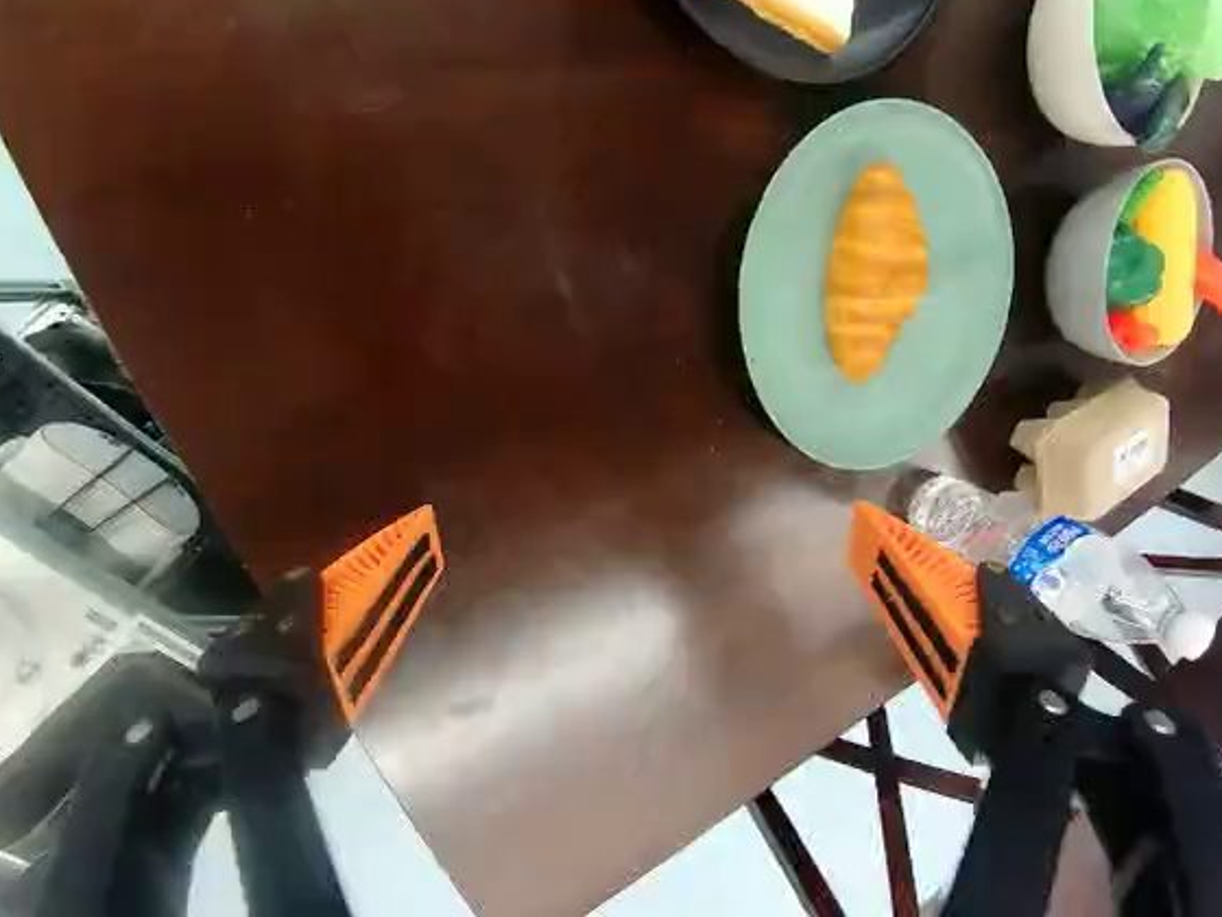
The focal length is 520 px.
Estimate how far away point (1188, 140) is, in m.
0.52
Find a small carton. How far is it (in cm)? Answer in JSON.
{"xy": [1094, 455], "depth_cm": 44.3}
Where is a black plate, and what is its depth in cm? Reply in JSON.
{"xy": [889, 31], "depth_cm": 34.5}
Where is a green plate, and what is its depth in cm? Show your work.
Pixel: (786, 352)
Endpoints: (876, 99), (876, 470)
Size in the image = 470 - 99 = 371 px
True size ~ 26.3 cm
Distance = focal length * true size / size in the image = 520 * 26.3 / 371 = 36.9 cm
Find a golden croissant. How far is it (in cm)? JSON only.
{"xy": [880, 271], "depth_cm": 34.3}
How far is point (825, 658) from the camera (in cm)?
45.3
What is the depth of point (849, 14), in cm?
31.7
